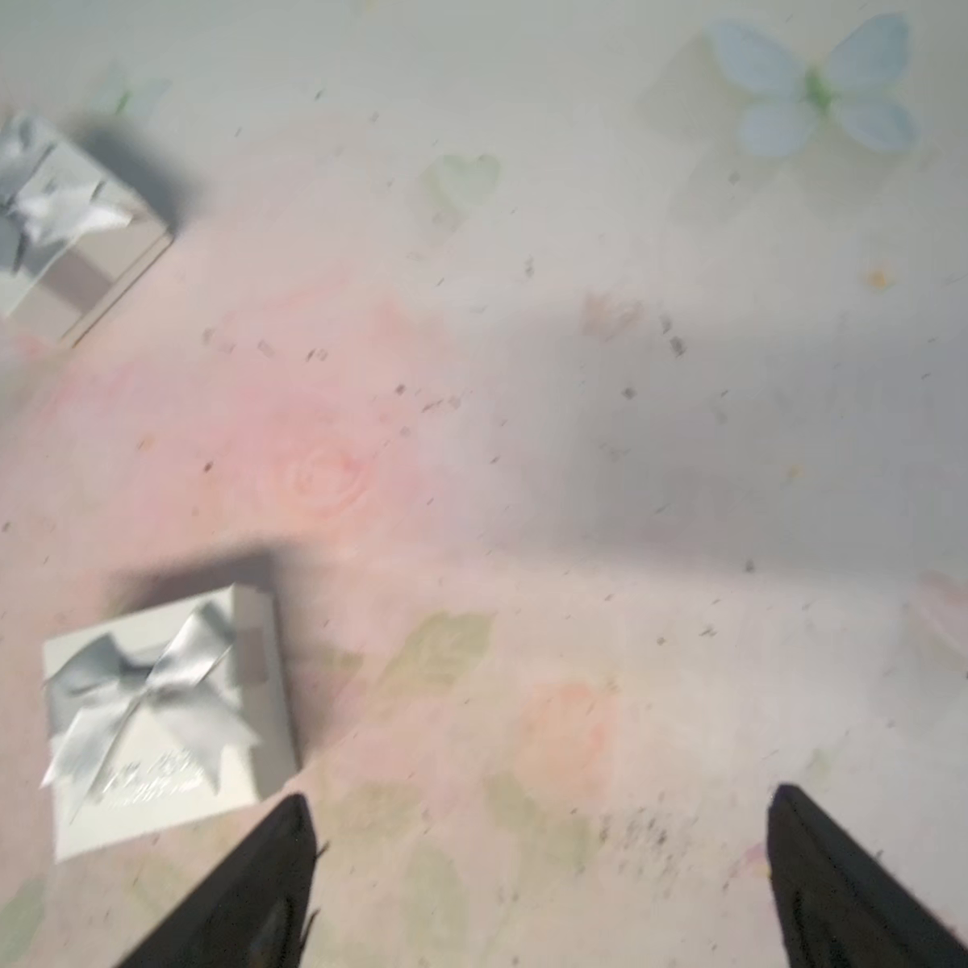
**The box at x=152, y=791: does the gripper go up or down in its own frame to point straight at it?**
Down.

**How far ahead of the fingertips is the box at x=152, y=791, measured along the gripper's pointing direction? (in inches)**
About 2.6in.

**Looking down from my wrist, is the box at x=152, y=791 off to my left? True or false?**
True.

